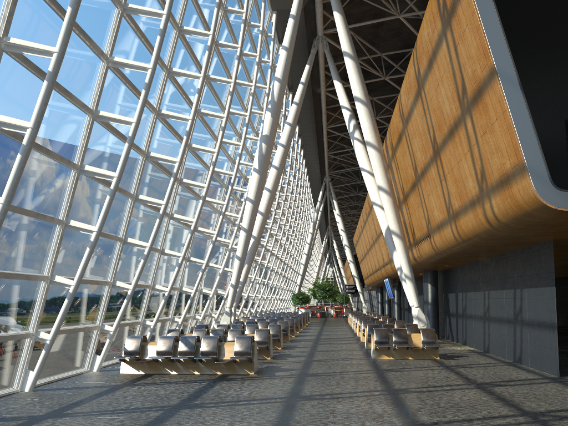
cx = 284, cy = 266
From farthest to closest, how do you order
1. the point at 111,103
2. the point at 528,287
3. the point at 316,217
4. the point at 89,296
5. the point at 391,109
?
the point at 316,217, the point at 391,109, the point at 528,287, the point at 89,296, the point at 111,103

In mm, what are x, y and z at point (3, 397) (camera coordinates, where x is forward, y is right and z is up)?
(8805, -5049, -2365)

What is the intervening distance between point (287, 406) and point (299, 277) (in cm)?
4382

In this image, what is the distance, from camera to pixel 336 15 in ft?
57.5

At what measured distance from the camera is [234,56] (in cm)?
1764

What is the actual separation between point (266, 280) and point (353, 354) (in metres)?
18.5

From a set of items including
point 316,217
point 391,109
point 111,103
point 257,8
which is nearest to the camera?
point 111,103

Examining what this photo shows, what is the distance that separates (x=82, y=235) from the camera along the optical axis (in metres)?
10.4

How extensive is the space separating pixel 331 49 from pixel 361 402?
26.2m

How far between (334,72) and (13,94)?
18058 millimetres

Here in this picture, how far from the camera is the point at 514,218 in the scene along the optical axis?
8.79 meters

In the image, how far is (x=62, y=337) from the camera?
1062 centimetres

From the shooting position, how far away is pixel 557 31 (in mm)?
12127

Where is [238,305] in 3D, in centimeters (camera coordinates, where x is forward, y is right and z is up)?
(2973, -275, -239)

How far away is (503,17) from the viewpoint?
11.4m

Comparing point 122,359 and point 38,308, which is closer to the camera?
point 38,308

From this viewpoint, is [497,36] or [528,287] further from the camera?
[528,287]

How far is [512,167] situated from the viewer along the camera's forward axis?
26.3ft

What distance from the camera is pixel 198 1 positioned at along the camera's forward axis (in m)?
13.4

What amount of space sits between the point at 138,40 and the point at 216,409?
8.14 metres

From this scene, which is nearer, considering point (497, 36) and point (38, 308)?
point (497, 36)

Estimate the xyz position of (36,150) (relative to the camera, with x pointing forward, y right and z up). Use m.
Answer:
(8.25, -4.17, 1.96)

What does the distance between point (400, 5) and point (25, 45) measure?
24044mm
